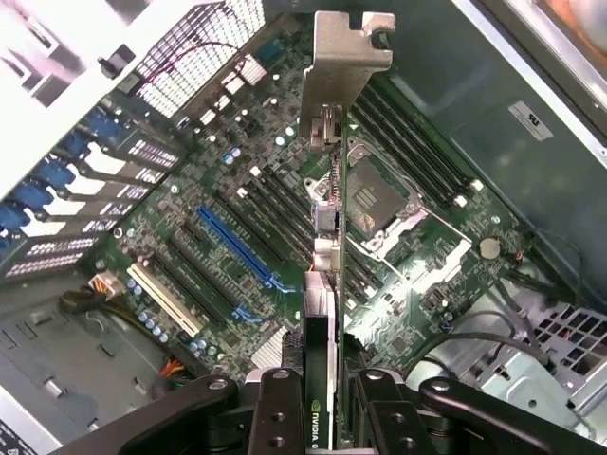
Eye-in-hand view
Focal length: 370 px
depth margin the point at x=447, y=185 over the gpu located at x=321, y=322	212 millimetres.
depth reading for the motherboard located at x=189, y=218	348 millimetres.
the point at x=452, y=199 distance to camera	335 millimetres.
front-most of the point at x=125, y=160, the point at x=210, y=172	The point at x=125, y=160.
depth at the point at x=147, y=249	349 millimetres.
extra depth of the point at x=211, y=268 over the point at x=524, y=370	77 millimetres.
the motherboard located at x=189, y=218 to the point at x=447, y=185 straight line	241 millimetres.
